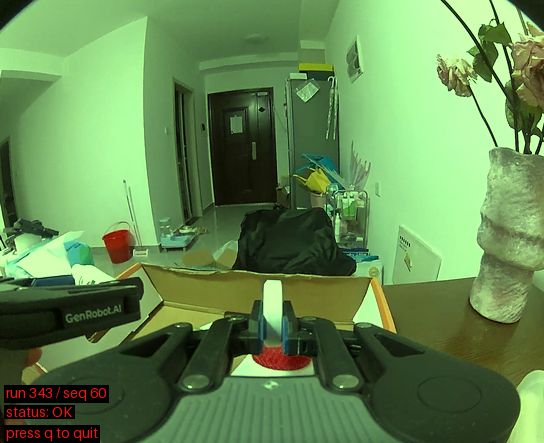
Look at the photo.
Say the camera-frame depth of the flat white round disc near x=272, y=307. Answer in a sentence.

From the viewpoint of this photo, the flat white round disc near x=272, y=307 is 0.4 feet away.

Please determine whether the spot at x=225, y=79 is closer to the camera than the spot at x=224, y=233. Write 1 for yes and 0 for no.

0

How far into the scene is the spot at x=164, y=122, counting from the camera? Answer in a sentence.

Measured from the camera, the spot at x=164, y=122 is 9.0 feet away.

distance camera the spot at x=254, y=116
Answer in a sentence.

Looking through the camera, the spot at x=254, y=116 is about 14.2 feet away.

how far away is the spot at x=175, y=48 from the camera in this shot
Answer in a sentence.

The spot at x=175, y=48 appears at a camera distance of 9.2 feet.

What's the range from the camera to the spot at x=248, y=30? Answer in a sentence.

The z-distance from the camera to the spot at x=248, y=30 is 9.2 feet.

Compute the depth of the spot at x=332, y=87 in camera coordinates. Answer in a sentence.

In camera coordinates, the spot at x=332, y=87 has a depth of 8.3 feet.

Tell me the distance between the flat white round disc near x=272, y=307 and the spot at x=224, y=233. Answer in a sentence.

Measured in 3D, the distance from the flat white round disc near x=272, y=307 to the spot at x=224, y=233 is 10.1 feet.

